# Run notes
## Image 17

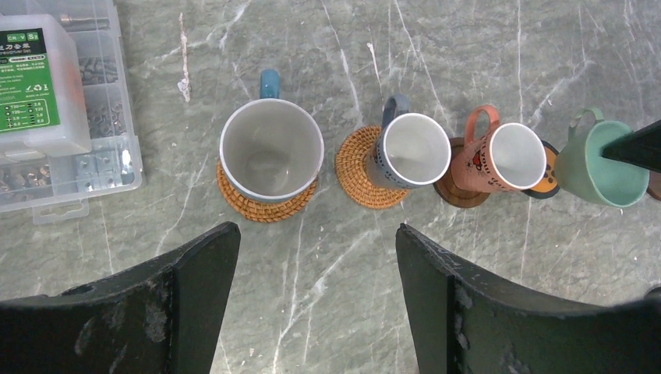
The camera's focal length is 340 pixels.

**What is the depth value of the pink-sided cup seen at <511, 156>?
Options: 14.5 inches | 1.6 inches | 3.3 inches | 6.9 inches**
14.5 inches

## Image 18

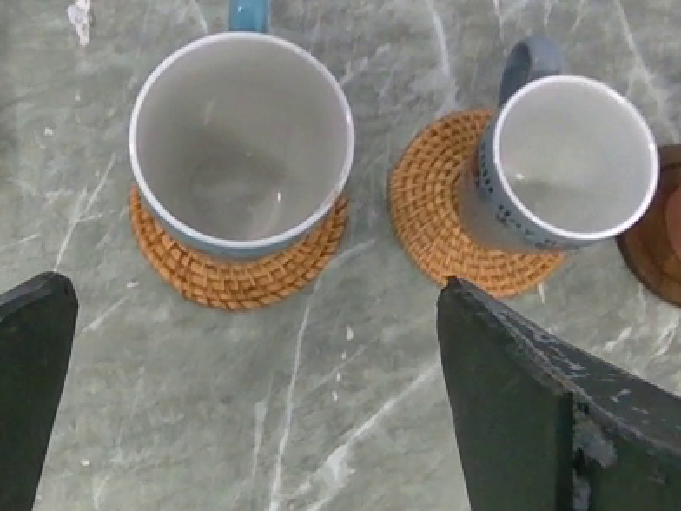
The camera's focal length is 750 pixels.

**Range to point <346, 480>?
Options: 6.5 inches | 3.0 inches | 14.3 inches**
14.3 inches

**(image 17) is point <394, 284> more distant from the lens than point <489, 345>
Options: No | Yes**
Yes

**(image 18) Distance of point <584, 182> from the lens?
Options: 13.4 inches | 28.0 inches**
13.4 inches

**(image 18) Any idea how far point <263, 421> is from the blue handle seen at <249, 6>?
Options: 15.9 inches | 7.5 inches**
7.5 inches

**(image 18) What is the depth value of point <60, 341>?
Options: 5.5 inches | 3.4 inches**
5.5 inches

